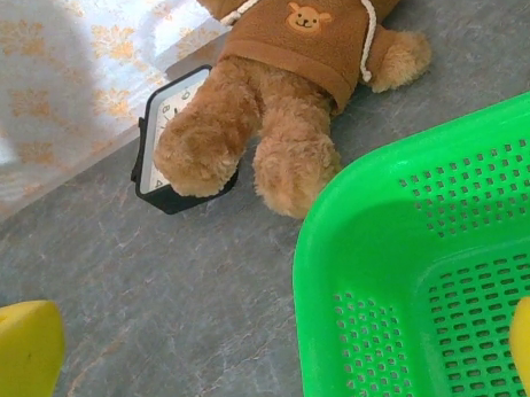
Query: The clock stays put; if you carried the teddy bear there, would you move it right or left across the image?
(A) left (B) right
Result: A
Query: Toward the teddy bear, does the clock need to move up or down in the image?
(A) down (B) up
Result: B
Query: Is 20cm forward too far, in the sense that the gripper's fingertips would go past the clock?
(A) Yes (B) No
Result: B
